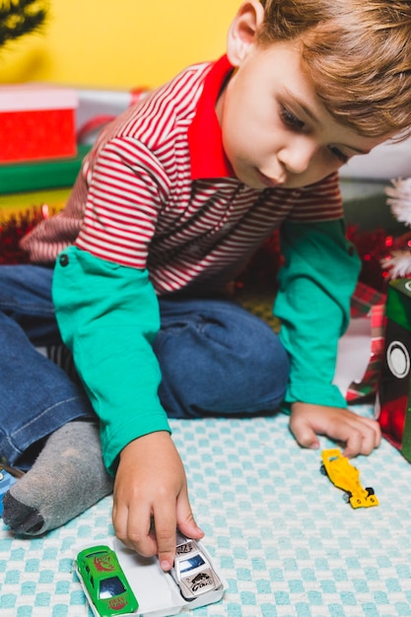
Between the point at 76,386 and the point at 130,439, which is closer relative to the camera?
the point at 130,439

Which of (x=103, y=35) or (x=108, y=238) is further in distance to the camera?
(x=103, y=35)

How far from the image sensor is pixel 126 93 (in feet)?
4.12

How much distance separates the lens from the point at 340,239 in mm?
879

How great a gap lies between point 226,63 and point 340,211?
0.79 ft

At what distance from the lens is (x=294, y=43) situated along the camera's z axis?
0.63 metres

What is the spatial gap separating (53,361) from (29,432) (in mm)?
176

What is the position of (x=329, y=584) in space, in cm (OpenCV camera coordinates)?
(10, 22, 60)

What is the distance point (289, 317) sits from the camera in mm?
866

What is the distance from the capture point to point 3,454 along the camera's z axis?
2.30 ft

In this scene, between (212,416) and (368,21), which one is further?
(212,416)

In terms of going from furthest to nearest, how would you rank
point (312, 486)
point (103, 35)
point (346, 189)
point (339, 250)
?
point (103, 35) → point (346, 189) → point (339, 250) → point (312, 486)

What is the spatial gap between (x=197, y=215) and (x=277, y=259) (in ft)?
1.29

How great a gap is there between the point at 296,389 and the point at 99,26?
0.80m

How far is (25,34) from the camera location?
1139 mm

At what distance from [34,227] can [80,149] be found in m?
0.24

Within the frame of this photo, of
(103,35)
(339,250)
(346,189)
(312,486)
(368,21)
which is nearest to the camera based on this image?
(368,21)

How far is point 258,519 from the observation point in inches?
26.3

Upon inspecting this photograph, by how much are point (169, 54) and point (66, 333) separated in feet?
2.62

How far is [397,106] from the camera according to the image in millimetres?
625

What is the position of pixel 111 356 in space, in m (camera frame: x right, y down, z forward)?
(-0.09, 0.04, 0.67)

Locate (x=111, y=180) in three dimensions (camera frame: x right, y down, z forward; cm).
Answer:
(-9, -12, 72)

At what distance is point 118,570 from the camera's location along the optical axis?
1.87 feet
